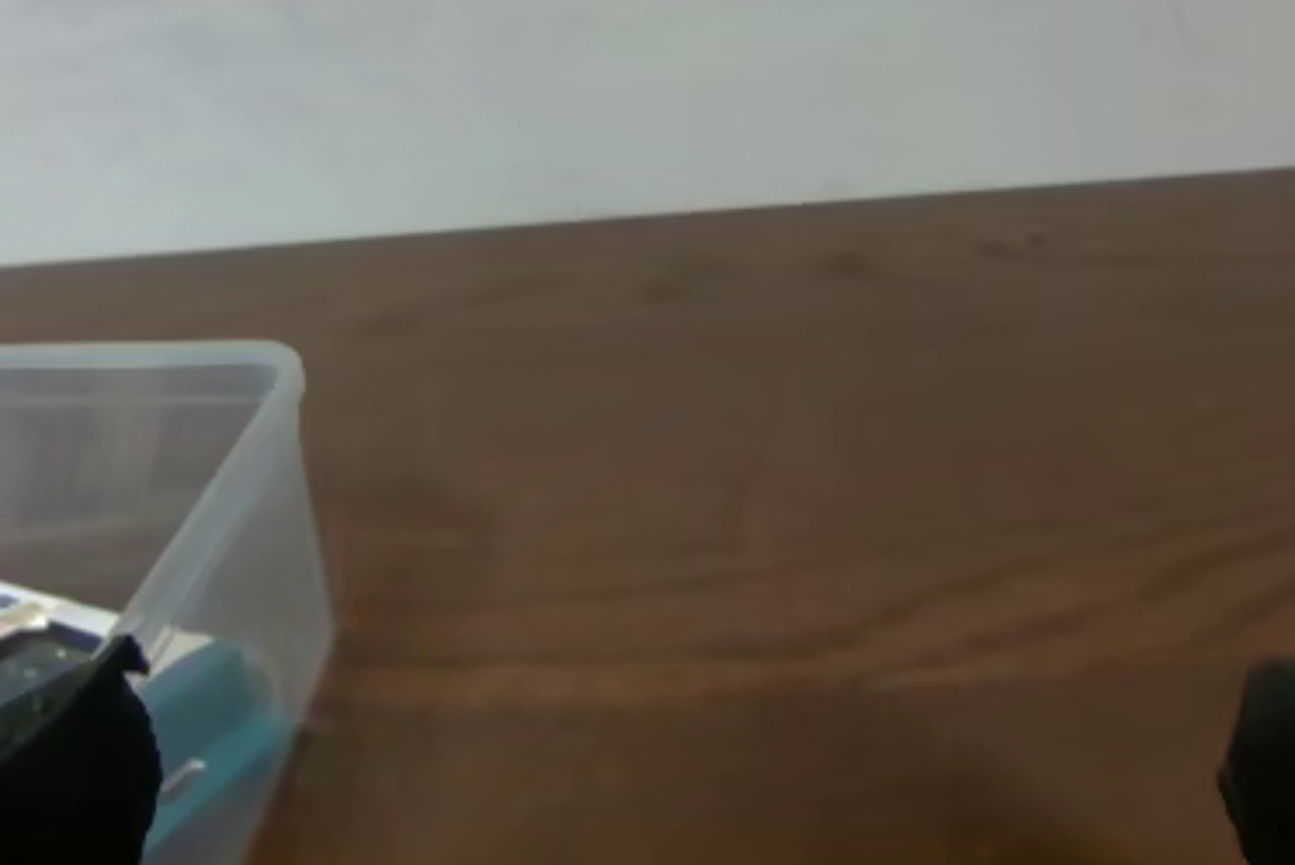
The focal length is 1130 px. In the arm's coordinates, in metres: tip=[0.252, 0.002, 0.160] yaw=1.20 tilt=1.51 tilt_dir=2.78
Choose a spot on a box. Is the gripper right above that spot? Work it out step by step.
Box: pixel (71, 470)
Going straight down, the gripper lands: below the image
Error right in the image ≈ -0.199 m
Error up in the image ≈ 0.213 m
Image right, in the arm's axes = (cos(yaw), sin(yaw)) = (cos(1.20), sin(1.20)) = (0.362, 0.932)
Image up, in the arm's axes = (-sin(yaw), cos(yaw)) = (-0.932, 0.362)
Move = error right × image right + error up × image up = -0.199 × (0.362, 0.932) + 0.213 × (-0.932, 0.362) = (-0.271, -0.108) m
Target = tip + move = (0.252, 0.002) + (-0.271, -0.108) = (-0.019, -0.106) m
Distance to move = √((-0.271)² + (-0.108)²) = 0.292 m
Lined up (within 0.02 m)? 0.292 ≥ 0.02, so no
